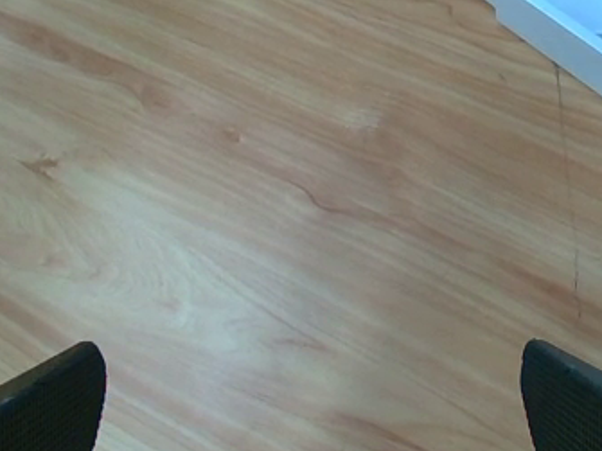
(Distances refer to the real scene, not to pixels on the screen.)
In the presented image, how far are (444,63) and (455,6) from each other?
29 mm

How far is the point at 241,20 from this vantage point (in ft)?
1.203

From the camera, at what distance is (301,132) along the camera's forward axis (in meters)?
0.348

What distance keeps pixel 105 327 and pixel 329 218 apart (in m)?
0.131

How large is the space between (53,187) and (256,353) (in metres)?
0.147

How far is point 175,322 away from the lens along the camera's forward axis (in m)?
0.351

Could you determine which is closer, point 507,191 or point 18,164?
point 507,191

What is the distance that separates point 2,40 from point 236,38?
0.472 feet

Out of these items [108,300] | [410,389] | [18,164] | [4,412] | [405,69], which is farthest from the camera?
[18,164]

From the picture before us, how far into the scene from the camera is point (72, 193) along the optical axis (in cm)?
37.9

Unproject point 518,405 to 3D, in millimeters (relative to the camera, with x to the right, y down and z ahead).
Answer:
(96, 79, 300)

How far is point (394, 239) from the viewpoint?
0.327 meters

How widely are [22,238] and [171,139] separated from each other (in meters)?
0.101

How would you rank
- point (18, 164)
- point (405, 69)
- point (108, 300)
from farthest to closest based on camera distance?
point (18, 164)
point (108, 300)
point (405, 69)

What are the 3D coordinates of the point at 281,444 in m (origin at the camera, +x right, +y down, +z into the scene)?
(-0.009, 0.104, 0.326)

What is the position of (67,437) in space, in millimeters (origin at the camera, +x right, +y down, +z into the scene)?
(-43, 39, 126)

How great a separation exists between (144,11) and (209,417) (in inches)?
8.58

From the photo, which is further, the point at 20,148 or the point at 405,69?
the point at 20,148

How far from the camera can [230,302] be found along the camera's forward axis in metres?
0.344

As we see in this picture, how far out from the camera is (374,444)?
1.032 ft

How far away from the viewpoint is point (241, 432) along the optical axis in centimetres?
33.3

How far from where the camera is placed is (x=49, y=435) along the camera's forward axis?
11.8 centimetres
